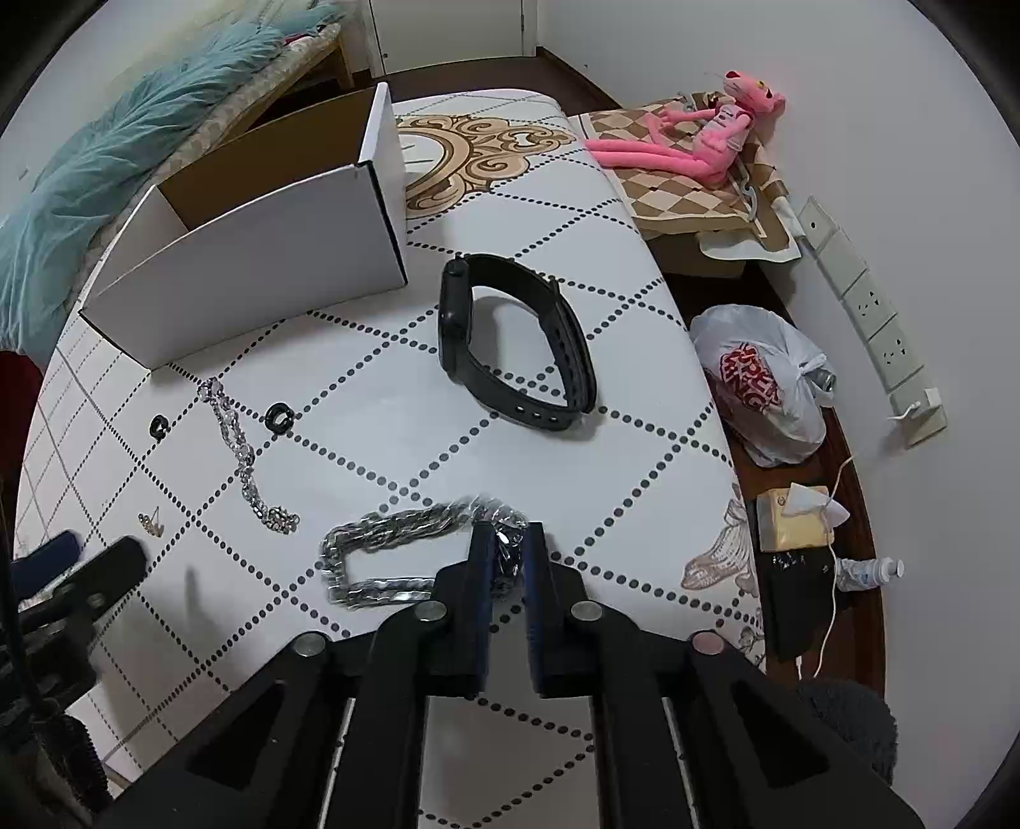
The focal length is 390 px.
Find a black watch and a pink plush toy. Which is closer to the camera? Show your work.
Black watch: at (476, 269), depth: about 14.7 cm
Pink plush toy: at (720, 139), depth: about 43.4 cm
Compare the depths: 14.7 < 43.4
Closer: black watch
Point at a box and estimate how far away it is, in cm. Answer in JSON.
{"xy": [285, 222], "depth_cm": 12.2}
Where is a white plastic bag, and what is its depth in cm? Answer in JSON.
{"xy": [756, 361], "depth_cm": 44.8}
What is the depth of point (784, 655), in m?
0.434
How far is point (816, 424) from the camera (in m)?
0.491
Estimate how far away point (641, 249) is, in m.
0.182
